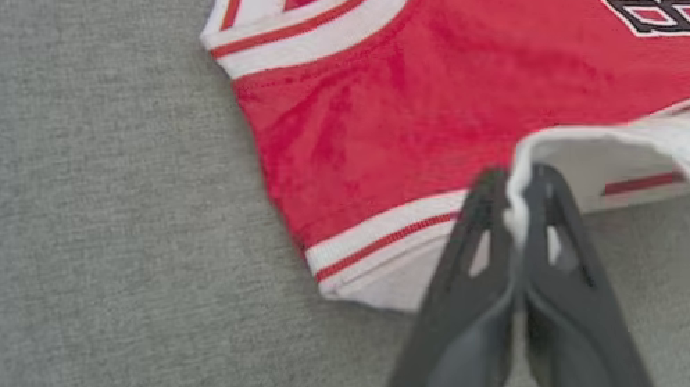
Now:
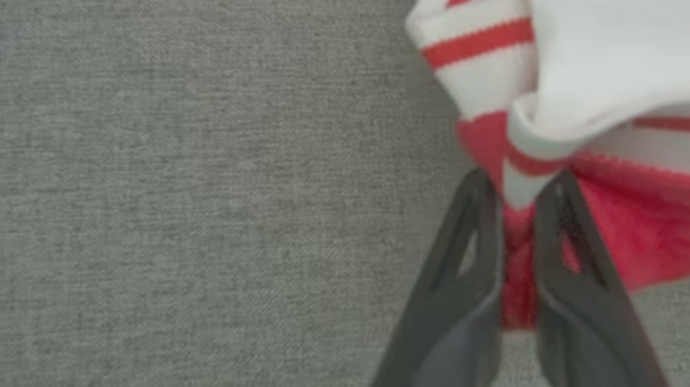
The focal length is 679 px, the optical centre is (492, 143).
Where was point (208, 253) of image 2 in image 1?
[92, 108]
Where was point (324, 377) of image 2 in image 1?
[197, 188]
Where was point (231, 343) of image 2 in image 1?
[117, 170]
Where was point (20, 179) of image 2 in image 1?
out of view
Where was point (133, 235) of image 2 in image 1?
[27, 100]
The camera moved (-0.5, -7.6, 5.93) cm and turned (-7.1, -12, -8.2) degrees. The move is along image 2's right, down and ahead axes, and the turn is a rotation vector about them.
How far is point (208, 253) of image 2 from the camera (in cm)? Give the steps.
Same point in image 1: (92, 108)
Lens distortion: small
Corrected for the turn = (92, 108) rotated by (7.1, 12, 8.2) degrees = (273, -13)
Disparity in y = -13 - 253 = -266 px
Pixels from centre = -13 - 143 = -156 px
Depth = (focal length · move down - pixels from centre · move ahead) / disparity = (679 · (-7.6) - (-156) · 5.93) / (-266) = (-5160.4 - (-925.08)) / (-266) = -4235.32 / (-266) = 15.9 cm
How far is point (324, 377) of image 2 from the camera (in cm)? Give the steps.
Same point in image 1: (197, 188)
Lens distortion: small
Corrected for the turn = (197, 188) rotated by (7.1, 12, 8.2) degrees = (356, 73)
Disparity in y = 73 - 377 = -304 px
Pixels from centre = 73 - 143 = -70 px
Depth = (focal length · move down - pixels from centre · move ahead) / disparity = (679 · (-7.6) - (-70) · 5.93) / (-304) = (-5160.4 - (-415.1)) / (-304) = -4745.3 / (-304) = 15.6 cm
